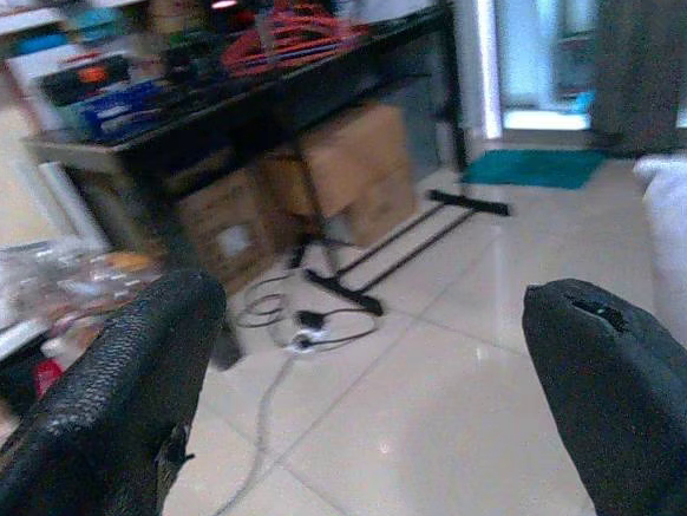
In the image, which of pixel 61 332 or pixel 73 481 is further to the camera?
pixel 61 332

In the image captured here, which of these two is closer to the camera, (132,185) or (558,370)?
(558,370)

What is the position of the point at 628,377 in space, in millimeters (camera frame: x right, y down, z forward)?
(41, 17, 70)

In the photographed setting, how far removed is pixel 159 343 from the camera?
0.071 metres

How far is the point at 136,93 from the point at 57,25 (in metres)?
0.313

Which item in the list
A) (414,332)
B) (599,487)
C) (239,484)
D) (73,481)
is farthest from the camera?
(414,332)

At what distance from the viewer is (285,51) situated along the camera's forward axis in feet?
3.865

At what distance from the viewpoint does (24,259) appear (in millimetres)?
1175

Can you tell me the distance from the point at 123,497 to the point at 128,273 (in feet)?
3.915

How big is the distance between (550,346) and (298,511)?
3.299ft

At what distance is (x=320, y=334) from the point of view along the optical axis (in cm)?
132.4

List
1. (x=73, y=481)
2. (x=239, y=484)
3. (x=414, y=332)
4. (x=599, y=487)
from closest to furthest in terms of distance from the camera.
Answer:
(x=73, y=481)
(x=599, y=487)
(x=239, y=484)
(x=414, y=332)

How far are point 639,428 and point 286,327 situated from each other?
1404 mm

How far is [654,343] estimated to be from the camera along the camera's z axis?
0.235 ft

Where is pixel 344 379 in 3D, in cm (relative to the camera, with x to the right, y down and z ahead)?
(0.3, 30.6, 122.0)

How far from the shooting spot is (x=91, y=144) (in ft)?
3.587

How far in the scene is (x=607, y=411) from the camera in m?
0.076

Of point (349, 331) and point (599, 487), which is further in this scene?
point (349, 331)

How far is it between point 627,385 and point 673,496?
15 mm

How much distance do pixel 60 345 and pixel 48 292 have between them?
6.39 inches

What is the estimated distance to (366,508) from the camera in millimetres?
939

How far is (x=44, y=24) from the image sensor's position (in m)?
1.344

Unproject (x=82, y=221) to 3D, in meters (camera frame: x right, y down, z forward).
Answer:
(-0.724, -0.102, 1.329)
